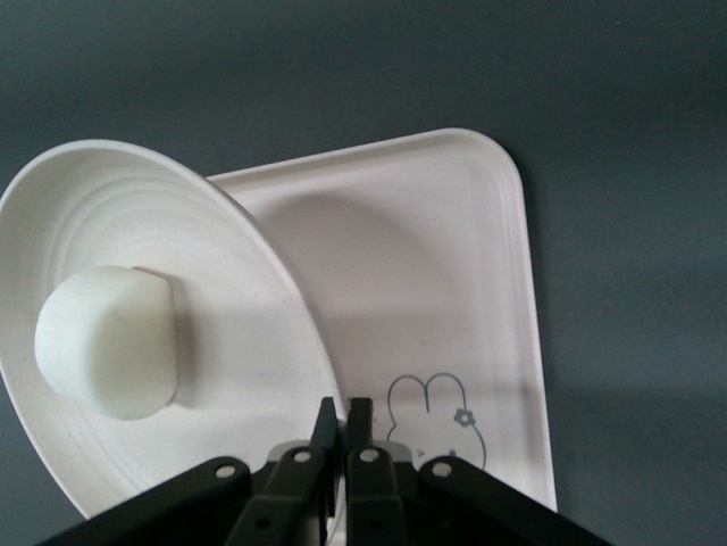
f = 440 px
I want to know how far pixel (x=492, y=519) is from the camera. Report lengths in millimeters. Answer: 93 mm, roughly.
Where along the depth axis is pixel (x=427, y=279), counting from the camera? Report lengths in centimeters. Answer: 23.3 cm.
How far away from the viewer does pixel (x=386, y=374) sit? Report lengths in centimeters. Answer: Somewhere near 24.3 cm.
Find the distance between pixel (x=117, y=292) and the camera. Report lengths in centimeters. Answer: Pixel (x=117, y=292) sits about 17.5 cm away.
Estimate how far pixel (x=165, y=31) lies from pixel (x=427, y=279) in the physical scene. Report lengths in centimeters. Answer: About 22.7 cm, straight-line.
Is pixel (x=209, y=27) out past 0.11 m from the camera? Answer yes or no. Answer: yes
